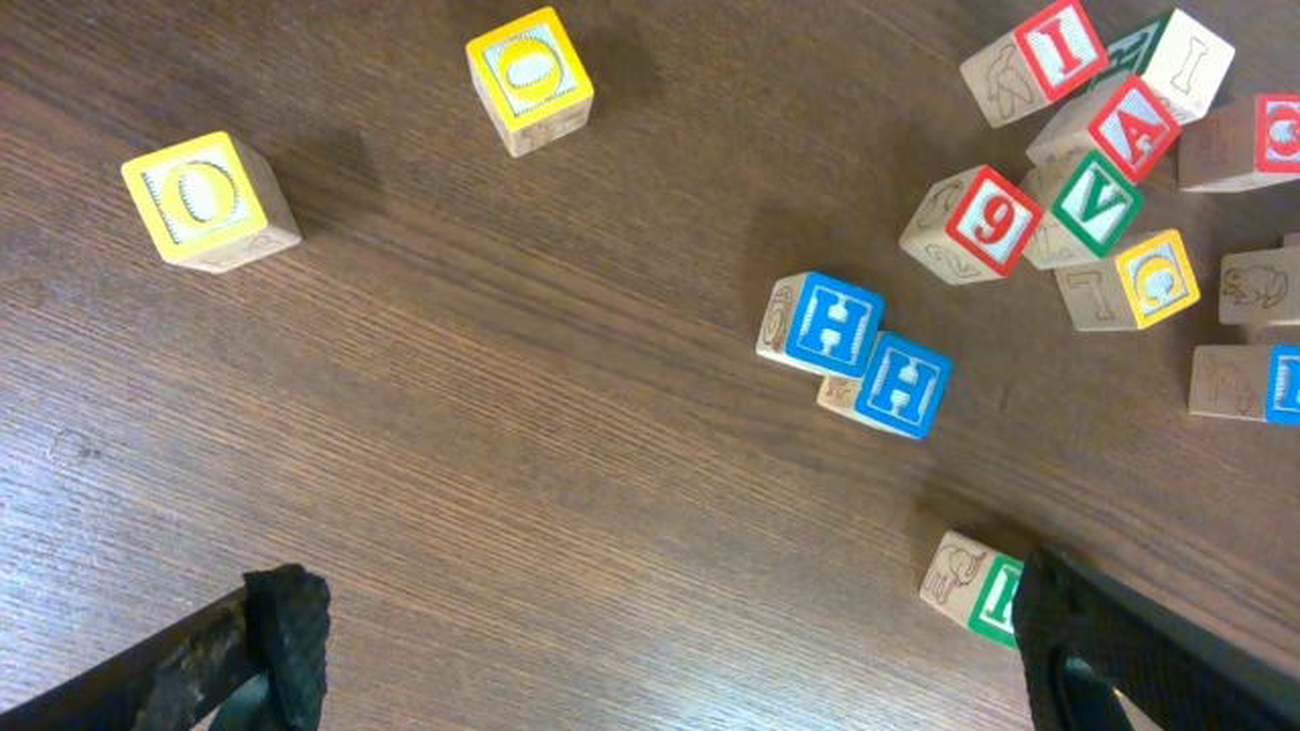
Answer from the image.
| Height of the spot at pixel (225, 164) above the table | 0.031 metres |
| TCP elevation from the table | 0.148 metres |
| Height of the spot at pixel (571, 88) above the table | 0.031 metres |
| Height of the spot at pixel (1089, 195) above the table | 0.031 metres |
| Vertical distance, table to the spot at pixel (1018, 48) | 0.028 metres |
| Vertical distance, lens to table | 0.241 metres |
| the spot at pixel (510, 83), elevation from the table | 0.031 metres |
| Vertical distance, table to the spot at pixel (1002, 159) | 0.000 metres |
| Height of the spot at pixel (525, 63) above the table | 0.031 metres |
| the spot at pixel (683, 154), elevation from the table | 0.000 metres |
